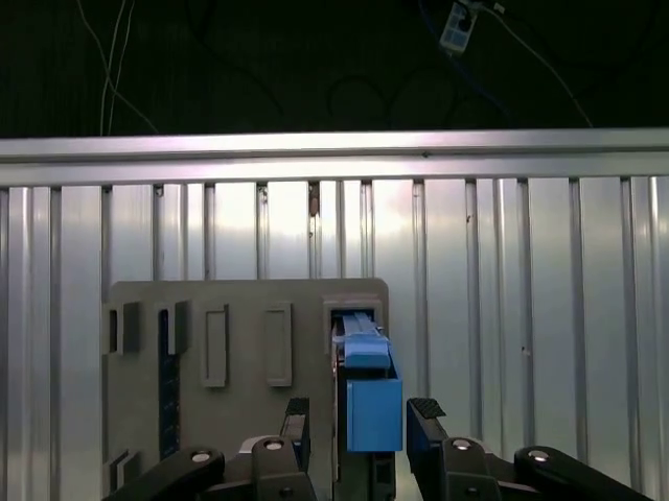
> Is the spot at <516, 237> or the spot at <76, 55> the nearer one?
the spot at <516, 237>
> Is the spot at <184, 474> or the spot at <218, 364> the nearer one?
the spot at <184, 474>
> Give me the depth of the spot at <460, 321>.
about 312 mm
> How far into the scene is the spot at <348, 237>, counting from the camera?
about 314 mm
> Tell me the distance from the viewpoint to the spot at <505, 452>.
about 309 mm
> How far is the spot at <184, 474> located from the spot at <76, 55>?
about 1421 mm
